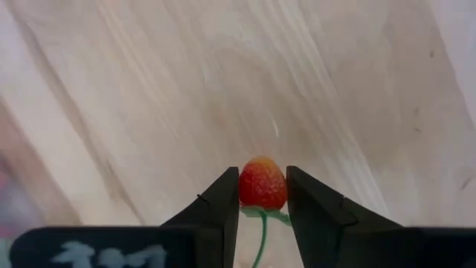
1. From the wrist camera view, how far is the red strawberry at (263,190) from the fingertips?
0.01 m.
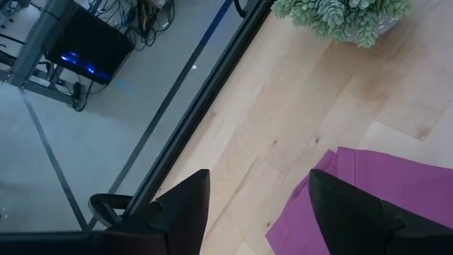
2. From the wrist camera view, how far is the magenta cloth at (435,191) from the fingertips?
0.16 m.
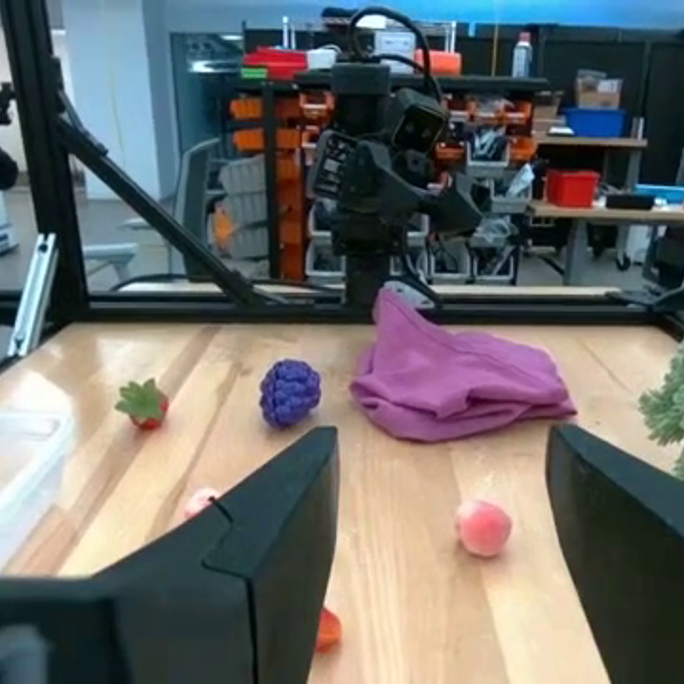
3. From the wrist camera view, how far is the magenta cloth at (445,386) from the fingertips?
0.42 m.
